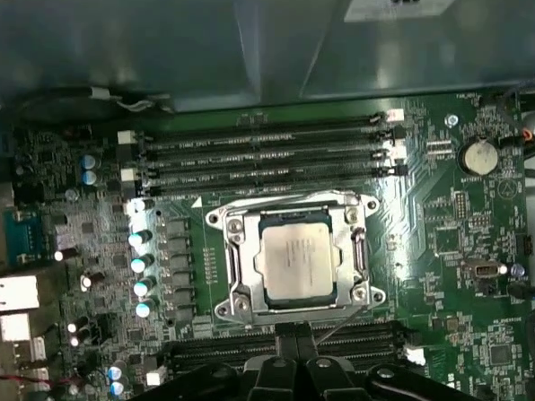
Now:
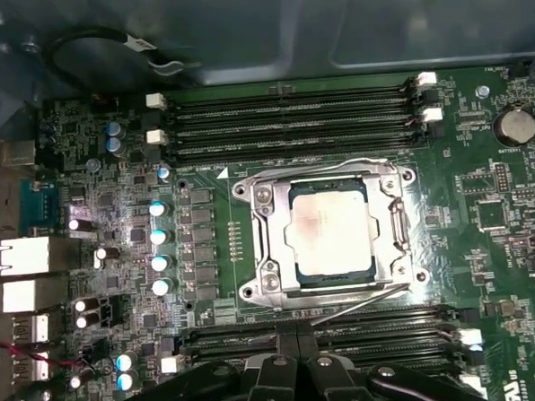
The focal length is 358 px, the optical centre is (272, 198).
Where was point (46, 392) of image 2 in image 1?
[49, 398]
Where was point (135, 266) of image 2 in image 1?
[120, 288]
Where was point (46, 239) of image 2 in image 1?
[34, 277]
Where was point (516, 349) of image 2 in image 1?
[456, 356]
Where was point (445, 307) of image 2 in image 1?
[397, 324]
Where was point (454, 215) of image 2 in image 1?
[413, 241]
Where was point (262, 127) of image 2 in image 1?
[234, 159]
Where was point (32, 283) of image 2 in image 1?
[25, 315]
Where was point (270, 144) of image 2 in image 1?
[242, 174]
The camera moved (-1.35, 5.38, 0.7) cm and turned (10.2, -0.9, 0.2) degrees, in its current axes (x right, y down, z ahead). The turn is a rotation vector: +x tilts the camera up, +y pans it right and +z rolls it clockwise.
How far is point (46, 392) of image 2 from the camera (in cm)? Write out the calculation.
Same point in image 1: (49, 398)
Lens distortion: small
With the camera's turn undone = (49, 398) rotated by (-10.2, 0.9, -0.2) degrees = (30, 490)
Disparity in y = 490 − 392 = 98 px
Pixels from centre = 490 − 198 = 292 px
Depth = (focal length × move down − pixels from centre × move ahead) ÷ disparity = (358 × 5.38 − 292 × 0.7) ÷ 98 = (1926.04 − 204.4) ÷ 98 = 1721.64 ÷ 98 = 17.6 cm
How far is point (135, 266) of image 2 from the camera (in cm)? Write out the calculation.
Same point in image 1: (120, 288)
Lens distortion: small
With the camera's turn undone = (120, 288) rotated by (-10.2, 0.9, -0.2) degrees = (118, 359)
Disparity in y = 359 − 266 = 93 px
Pixels from centre = 359 − 198 = 161 px
Depth = (focal length × move down − pixels from centre × move ahead) ÷ disparity = (358 × 5.38 − 161 × 0.7) ÷ 93 = (1926.04 − 112.7) ÷ 93 = 1813.34 ÷ 93 = 19.5 cm
